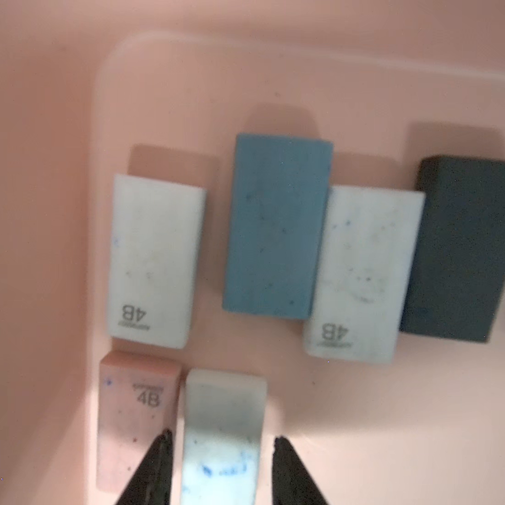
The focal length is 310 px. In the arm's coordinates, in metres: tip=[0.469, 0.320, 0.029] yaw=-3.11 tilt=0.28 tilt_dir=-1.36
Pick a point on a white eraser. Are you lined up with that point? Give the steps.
White eraser: pixel (221, 458)
Where the gripper would land: (229, 447)
Gap right in the image ≈ -0.002 m
Gap up in the image ≈ -0.004 m
Image right, in the arm's axes = (cos(yaw), sin(yaw)) = (cos(-3.11), sin(-3.11)) = (-1.000, -0.032)
Image up, in the arm's axes = (-sin(yaw), cos(yaw)) = (0.032, -1.000)
Move = gap right × image right + gap up × image up = -0.002 × (-1.000, -0.032) + (-0.004) × (0.032, -1.000) = (0.002, 0.004) m
Goal = tip + move = (0.469, 0.320) + (0.002, 0.004) = (0.471, 0.324) m
Length of the move = √(0.002² + 0.004²) = 0.004 m
Lined up (within 0.02 m)? 0.004 < 0.02, so yes
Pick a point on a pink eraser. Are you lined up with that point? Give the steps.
Pink eraser: pixel (136, 419)
Where the gripper would land: (229, 447)
Gap right in the image ≈ -0.030 m
Gap up in the image ≈ 0.006 m
Image right, in the arm's axes = (cos(yaw), sin(yaw)) = (cos(-3.11), sin(-3.11)) = (-1.000, -0.032)
Image up, in the arm's axes = (-sin(yaw), cos(yaw)) = (0.032, -1.000)
Move = gap right × image right + gap up × image up = -0.030 × (-1.000, -0.032) + 0.006 × (0.032, -1.000) = (0.030, -0.005) m
Goal = tip + move = (0.469, 0.320) + (0.030, -0.005) = (0.499, 0.315) m
Length of the move = √(0.030² + (-0.005)²) = 0.030 m
Lined up (within 0.02 m)? 0.030 ≥ 0.02, so no
